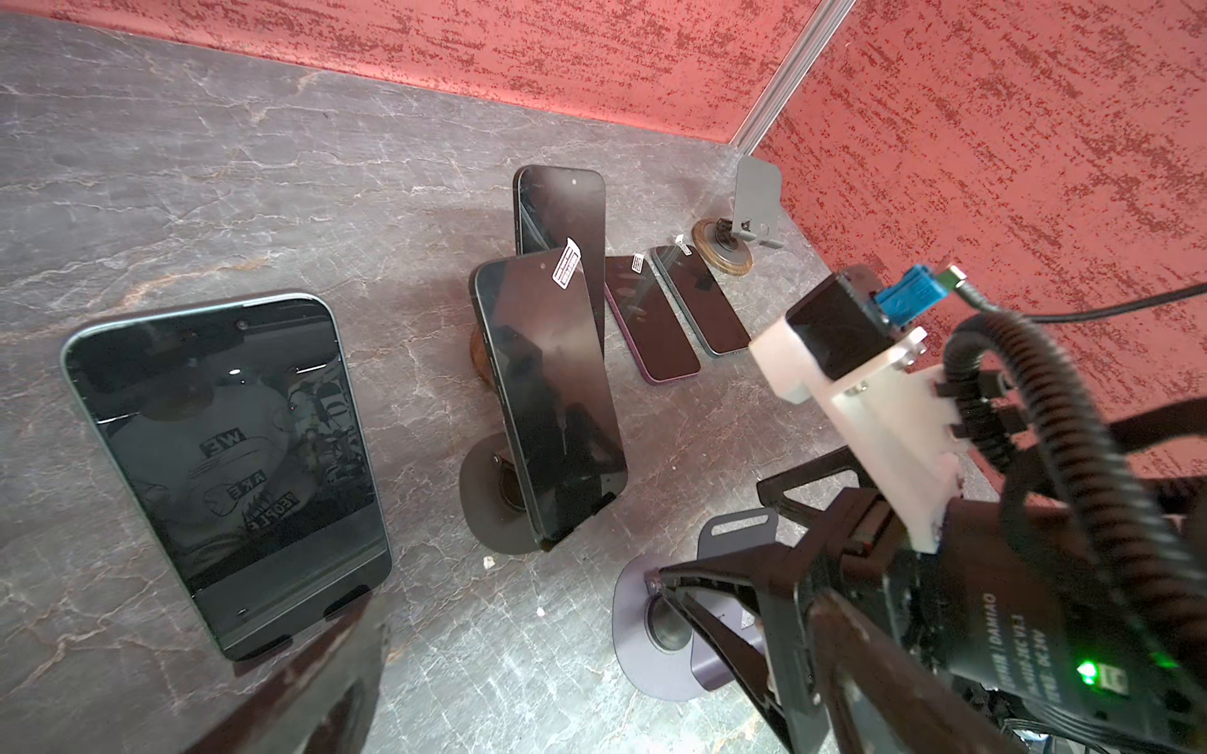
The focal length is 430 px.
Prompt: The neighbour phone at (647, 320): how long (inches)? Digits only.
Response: 5.7

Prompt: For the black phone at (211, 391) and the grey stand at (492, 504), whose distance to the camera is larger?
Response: grey stand

